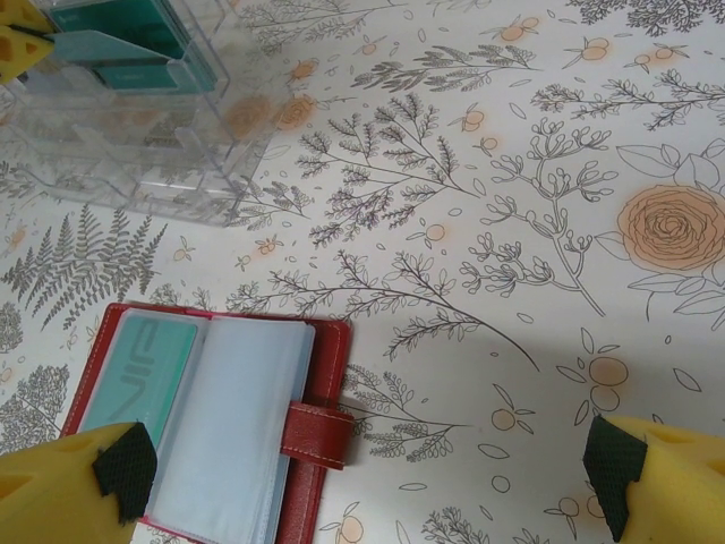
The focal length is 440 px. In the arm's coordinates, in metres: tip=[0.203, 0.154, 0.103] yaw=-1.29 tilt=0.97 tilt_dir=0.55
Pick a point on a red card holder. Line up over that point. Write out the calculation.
Red card holder: pixel (329, 350)
Going straight down, the gripper lands at: (457, 466)
Error right in the image ≈ -0.051 m
Error up in the image ≈ 0.050 m
Image right, in the arm's axes = (cos(yaw), sin(yaw)) = (cos(-1.29), sin(-1.29)) = (0.277, -0.961)
Image up, in the arm's axes = (-sin(yaw), cos(yaw)) = (0.961, 0.277)
Move = error right × image right + error up × image up = -0.051 × (0.277, -0.961) + 0.050 × (0.961, 0.277) = (0.034, 0.063) m
Goal = tip + move = (0.203, 0.154) + (0.034, 0.063) = (0.237, 0.217) m
Length of the move = √(0.034² + 0.063²) = 0.072 m
Lined up already (within 0.02 m)? 0.072 ≥ 0.02, so no
